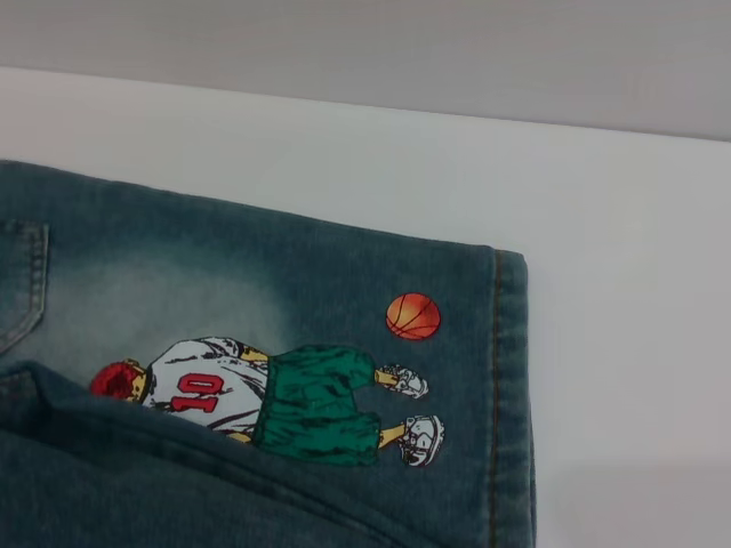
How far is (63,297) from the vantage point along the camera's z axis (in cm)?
35.4

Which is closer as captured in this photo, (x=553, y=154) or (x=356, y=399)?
(x=356, y=399)

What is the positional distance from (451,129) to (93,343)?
25.2cm

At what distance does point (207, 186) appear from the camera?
41.7 centimetres

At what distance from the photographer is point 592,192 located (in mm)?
413

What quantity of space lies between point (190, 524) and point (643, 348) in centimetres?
22.6

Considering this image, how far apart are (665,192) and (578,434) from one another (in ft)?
0.568

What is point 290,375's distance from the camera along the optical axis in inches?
12.99

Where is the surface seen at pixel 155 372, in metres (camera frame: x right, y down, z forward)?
(-0.103, 0.046, 0.330)

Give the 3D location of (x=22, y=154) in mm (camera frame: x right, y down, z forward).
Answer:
(-218, -75, 434)

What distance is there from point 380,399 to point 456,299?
68 millimetres

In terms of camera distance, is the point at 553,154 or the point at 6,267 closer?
the point at 6,267

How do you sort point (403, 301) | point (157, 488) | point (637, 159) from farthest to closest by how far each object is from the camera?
point (637, 159) > point (403, 301) > point (157, 488)

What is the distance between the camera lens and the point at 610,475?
306mm

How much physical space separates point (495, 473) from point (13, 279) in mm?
258

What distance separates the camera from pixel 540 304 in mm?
362

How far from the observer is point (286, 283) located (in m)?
0.362

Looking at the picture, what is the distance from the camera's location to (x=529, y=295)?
36.6cm

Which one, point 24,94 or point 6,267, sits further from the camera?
point 24,94

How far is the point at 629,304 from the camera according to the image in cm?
36.2

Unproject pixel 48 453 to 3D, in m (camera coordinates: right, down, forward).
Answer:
(-0.128, 0.070, 0.275)

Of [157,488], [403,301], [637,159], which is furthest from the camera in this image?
[637,159]

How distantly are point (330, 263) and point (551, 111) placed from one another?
0.600 ft
